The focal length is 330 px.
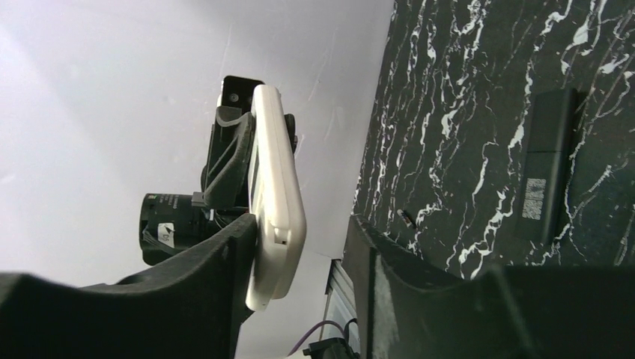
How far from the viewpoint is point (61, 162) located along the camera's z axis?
593 millimetres

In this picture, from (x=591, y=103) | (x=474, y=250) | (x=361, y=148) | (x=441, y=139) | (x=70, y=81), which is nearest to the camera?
(x=591, y=103)

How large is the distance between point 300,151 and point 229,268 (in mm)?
624

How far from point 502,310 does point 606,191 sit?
337 mm

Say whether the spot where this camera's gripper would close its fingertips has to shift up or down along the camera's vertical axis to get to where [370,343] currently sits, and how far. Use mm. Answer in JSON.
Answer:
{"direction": "down", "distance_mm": 28}

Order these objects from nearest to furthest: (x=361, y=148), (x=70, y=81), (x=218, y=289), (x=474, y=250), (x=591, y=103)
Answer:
(x=218, y=289)
(x=591, y=103)
(x=474, y=250)
(x=70, y=81)
(x=361, y=148)

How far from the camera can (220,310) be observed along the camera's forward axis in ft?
0.30

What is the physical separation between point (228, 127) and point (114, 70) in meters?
0.48

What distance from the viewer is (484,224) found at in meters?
0.40

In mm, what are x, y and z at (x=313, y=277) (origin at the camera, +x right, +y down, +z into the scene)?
(-12, 234, 804)

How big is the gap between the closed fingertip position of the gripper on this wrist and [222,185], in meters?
0.09

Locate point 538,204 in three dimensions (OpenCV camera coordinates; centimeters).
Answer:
(21.8, 2.2, 31.8)

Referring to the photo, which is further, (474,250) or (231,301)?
(474,250)

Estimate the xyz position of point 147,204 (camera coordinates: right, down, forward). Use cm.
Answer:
(-15.6, 2.0, 29.4)

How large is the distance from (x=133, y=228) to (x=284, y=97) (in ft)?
1.34

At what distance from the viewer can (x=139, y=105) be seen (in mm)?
608

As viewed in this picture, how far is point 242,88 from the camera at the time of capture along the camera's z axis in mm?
315

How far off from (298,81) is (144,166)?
354mm

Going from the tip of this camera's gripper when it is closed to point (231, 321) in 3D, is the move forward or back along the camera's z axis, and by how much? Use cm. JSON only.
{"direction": "back", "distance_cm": 4.7}

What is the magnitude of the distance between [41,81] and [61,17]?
0.376 ft

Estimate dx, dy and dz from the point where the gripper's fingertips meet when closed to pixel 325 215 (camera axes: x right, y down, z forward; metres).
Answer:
(0.025, 0.060, 0.621)

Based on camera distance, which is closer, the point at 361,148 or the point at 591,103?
the point at 591,103

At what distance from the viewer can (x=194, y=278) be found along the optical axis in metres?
0.08

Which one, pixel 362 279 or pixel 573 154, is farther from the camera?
pixel 573 154

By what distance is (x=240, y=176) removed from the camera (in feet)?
0.69

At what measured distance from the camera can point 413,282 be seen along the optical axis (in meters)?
0.07

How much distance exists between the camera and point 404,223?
0.55 m
